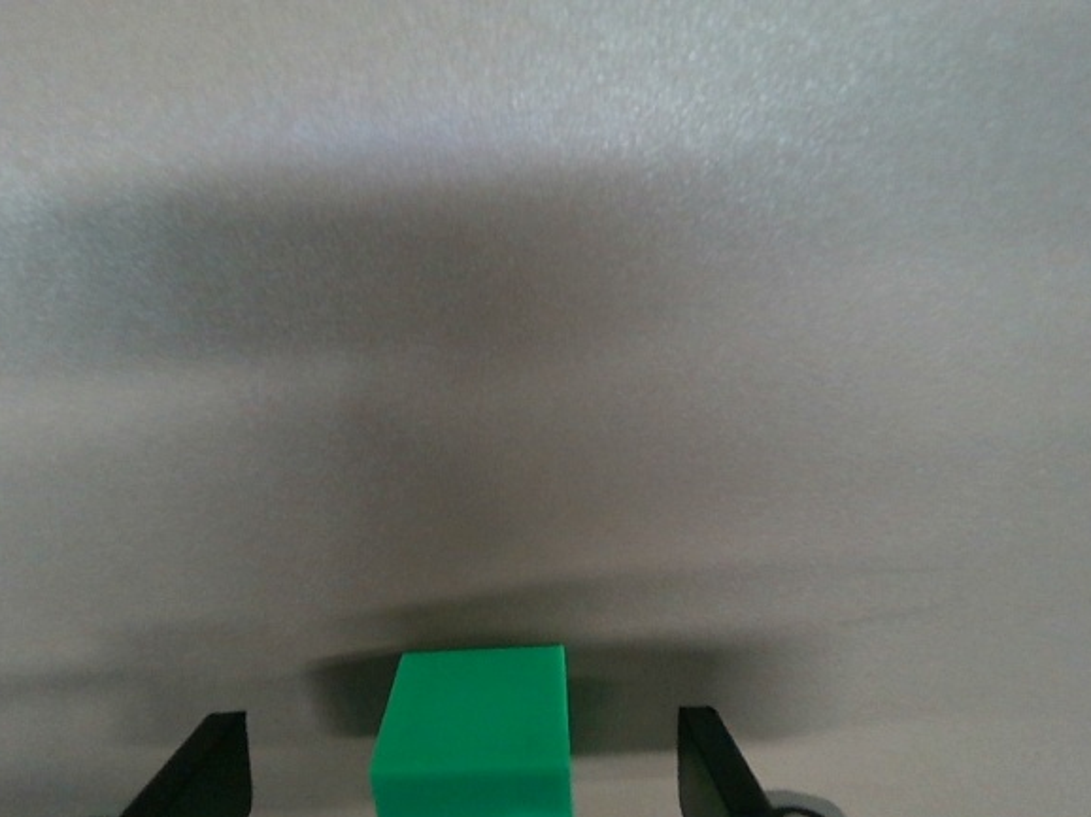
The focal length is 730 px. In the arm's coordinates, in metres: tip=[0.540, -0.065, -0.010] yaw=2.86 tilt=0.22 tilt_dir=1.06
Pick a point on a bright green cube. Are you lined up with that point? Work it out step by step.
Bright green cube: at (472, 755)
Going straight down, the gripper lands at: (464, 721)
Error right in the picture ≈ 0.005 m
Error up in the picture ≈ 0.022 m (measured in the arm's xy plane; from this camera angle, the point appears below the landing spot)
Picture right, in the arm's axes = (cos(yaw), sin(yaw)) = (cos(2.86), sin(2.86)) = (-0.961, 0.278)
Picture up, in the arm's axes = (-sin(yaw), cos(yaw)) = (-0.278, -0.961)
Move = error right × picture right + error up × picture up = 0.005 × (-0.961, 0.278) + 0.022 × (-0.278, -0.961) = (-0.011, -0.020) m
Target = tip + move = (0.540, -0.065) + (-0.011, -0.020) = (0.529, -0.085) m
Length of the move = √((-0.011)² + (-0.020)²) = 0.023 m
Lined up (within 0.02 m)? 0.023 ≥ 0.02, so no
